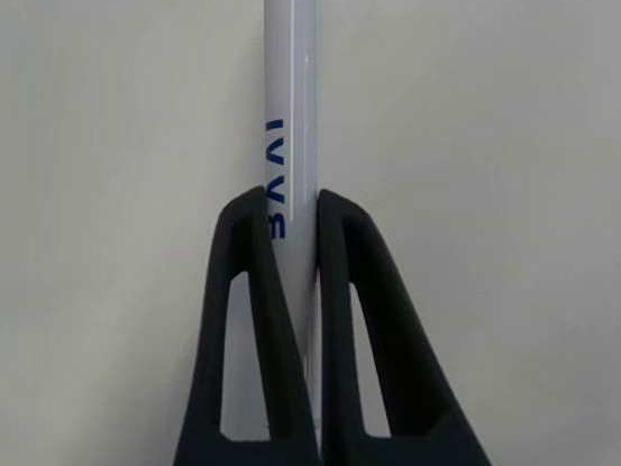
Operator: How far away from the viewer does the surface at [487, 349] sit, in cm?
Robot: 16.2 centimeters
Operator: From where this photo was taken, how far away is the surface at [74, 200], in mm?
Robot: 159 millimeters
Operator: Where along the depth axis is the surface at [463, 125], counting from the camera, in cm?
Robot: 16.8 centimeters
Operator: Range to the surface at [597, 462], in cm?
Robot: 16.1 centimeters
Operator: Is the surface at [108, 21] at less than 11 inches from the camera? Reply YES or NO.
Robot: YES
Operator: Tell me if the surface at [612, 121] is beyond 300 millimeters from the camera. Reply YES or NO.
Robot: NO
